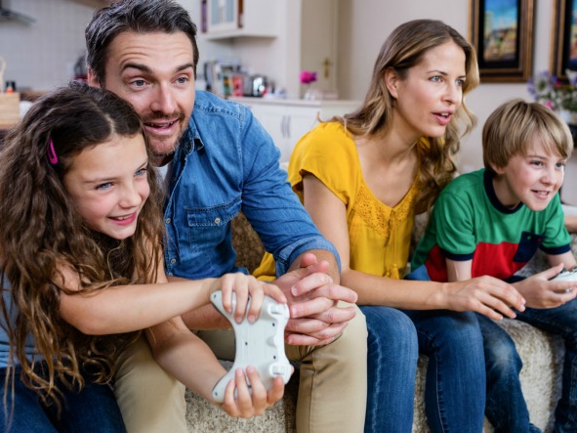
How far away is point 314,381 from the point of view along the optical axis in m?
1.33

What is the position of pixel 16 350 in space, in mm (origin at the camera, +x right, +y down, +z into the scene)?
(-456, 225, 1222)

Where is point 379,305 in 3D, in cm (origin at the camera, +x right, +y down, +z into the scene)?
(20, 20, 158)

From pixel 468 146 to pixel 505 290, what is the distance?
13.3 feet

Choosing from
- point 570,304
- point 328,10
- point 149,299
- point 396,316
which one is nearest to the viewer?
point 149,299

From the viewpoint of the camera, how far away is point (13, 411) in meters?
1.14

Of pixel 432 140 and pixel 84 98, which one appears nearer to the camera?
pixel 84 98

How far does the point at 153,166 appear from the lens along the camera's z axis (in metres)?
1.37

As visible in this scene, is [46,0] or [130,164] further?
[46,0]

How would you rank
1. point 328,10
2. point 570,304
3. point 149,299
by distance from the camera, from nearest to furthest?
point 149,299, point 570,304, point 328,10

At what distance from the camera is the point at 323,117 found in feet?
17.5

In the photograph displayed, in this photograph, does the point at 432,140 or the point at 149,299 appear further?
the point at 432,140

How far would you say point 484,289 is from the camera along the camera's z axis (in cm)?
148

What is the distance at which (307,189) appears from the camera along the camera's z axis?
172cm

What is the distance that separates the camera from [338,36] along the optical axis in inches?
269

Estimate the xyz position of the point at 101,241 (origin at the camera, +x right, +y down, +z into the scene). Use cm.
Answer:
(-33, 5, 130)

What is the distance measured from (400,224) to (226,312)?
0.84 m

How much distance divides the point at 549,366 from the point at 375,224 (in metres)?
0.56

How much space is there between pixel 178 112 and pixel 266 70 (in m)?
5.18

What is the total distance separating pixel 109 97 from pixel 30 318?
1.30 feet

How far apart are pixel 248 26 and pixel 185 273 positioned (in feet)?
16.0

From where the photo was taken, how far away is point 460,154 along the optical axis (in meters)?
5.34

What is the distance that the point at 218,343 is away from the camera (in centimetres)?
149
